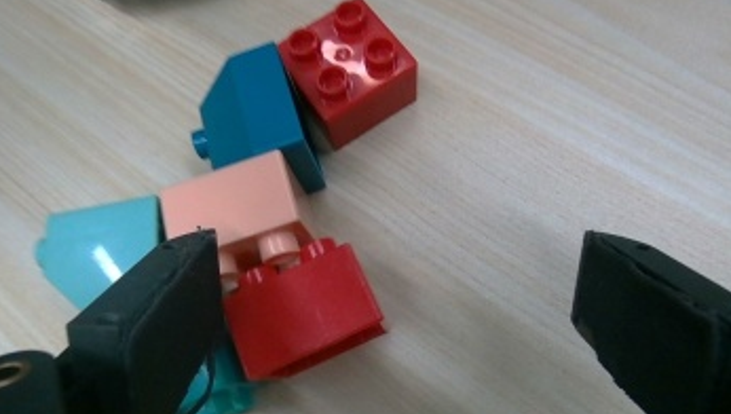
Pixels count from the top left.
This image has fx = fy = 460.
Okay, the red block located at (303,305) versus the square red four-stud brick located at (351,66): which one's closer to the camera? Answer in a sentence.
Weighing the red block located at (303,305) against the square red four-stud brick located at (351,66) for camera distance, the nearer is the red block.
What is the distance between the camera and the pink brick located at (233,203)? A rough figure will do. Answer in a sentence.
The camera depth at the pink brick located at (233,203) is 108 mm.
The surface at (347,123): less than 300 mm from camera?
yes
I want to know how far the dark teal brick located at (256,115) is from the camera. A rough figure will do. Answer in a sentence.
The dark teal brick located at (256,115) appears at a camera distance of 116 mm.
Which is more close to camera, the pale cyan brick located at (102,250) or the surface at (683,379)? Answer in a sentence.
Comparing how far the pale cyan brick located at (102,250) and the surface at (683,379) are from the camera, the nearer is the surface at (683,379).
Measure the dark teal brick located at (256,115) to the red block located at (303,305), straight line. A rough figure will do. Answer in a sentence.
Measured in 3D, the distance from the dark teal brick located at (256,115) to the red block located at (303,305) is 50 mm.
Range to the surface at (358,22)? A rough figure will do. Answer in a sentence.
As far as I can tell, the surface at (358,22) is 133 mm from the camera.
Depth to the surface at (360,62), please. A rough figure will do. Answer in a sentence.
The distance from the camera to the surface at (360,62) is 133 mm.
